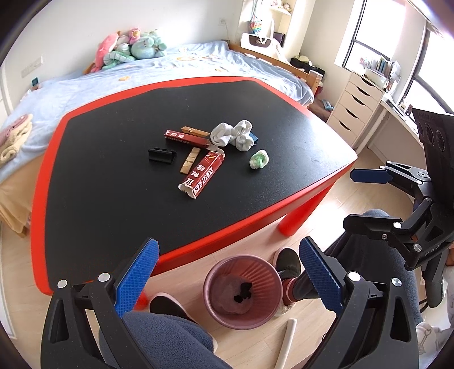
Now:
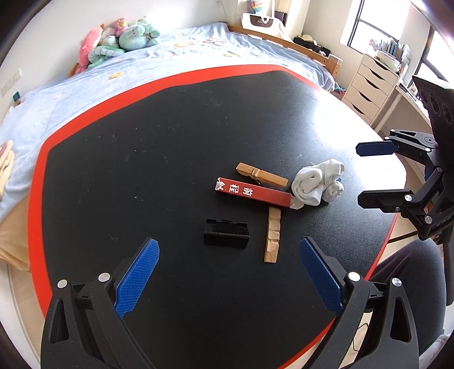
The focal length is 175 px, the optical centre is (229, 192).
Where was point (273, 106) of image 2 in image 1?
[226, 101]
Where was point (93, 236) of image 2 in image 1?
[90, 157]
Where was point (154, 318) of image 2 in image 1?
[105, 196]
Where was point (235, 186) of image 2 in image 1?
[174, 133]
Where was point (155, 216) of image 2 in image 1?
[128, 148]
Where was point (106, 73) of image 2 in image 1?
[117, 76]
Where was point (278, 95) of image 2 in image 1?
[235, 95]
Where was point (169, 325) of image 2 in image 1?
[111, 200]
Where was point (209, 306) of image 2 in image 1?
[138, 191]
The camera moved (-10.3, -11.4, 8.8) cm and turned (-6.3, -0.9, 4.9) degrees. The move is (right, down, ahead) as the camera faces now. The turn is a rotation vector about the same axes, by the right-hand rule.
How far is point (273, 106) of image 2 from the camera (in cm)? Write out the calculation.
Same point in image 1: (226, 101)
Lens distortion: too large to triangulate
Depth ≈ 28.9 cm
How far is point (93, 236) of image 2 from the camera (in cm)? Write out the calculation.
Same point in image 1: (90, 157)
Lens distortion: too large to triangulate
Depth ≈ 14.4 cm
